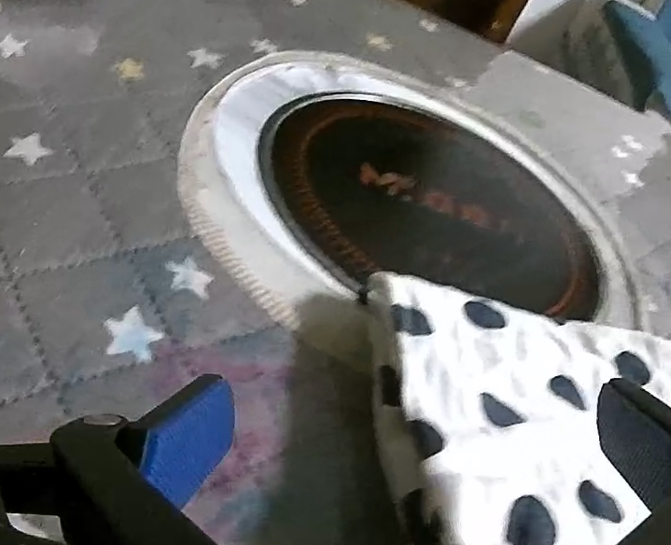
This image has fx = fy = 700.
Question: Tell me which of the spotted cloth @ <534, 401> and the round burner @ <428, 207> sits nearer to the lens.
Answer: the spotted cloth

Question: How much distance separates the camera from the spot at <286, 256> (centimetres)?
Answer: 34.5 centimetres

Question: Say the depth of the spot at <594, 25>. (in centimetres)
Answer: 203.5 centimetres

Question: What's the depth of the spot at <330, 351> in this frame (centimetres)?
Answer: 30.5 centimetres

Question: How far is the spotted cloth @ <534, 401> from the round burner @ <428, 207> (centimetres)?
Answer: 17.4 centimetres

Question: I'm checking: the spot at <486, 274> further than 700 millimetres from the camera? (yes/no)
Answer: no

